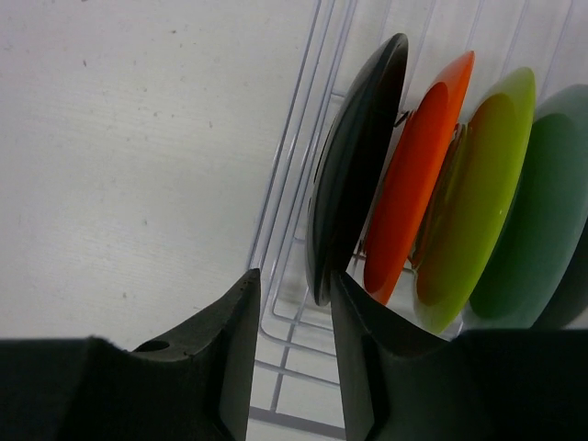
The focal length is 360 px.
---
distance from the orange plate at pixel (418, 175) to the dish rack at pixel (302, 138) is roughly 14.8 cm
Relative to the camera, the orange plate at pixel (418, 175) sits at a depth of 13.7 cm.
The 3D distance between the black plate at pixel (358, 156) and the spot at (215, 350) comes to 10.5 cm.
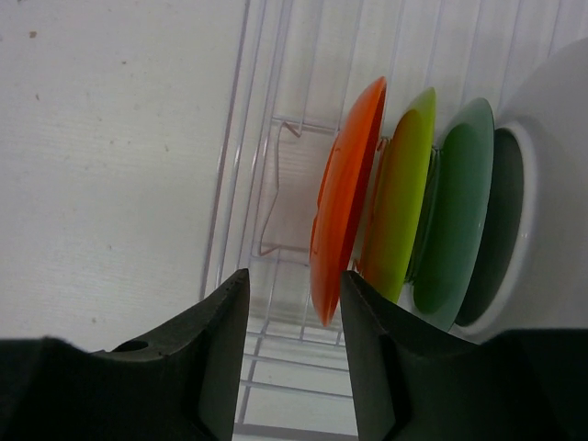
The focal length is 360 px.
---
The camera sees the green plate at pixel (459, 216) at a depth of 16.3 cm.
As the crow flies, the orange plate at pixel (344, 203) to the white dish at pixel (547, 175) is 8.3 cm.
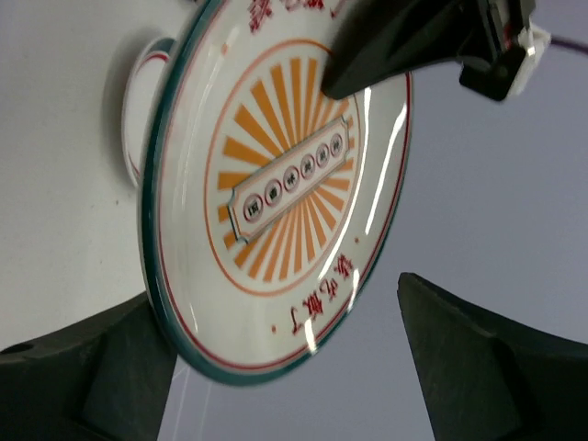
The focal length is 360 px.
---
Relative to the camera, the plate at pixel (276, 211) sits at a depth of 17.5 cm.
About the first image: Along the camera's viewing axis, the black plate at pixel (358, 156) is 15.3 cm out.
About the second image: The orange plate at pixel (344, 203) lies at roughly 15.5 cm from the camera.
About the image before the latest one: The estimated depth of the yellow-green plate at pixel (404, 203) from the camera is 15.8 cm.
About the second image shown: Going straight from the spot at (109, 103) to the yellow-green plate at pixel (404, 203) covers 24.4 cm.
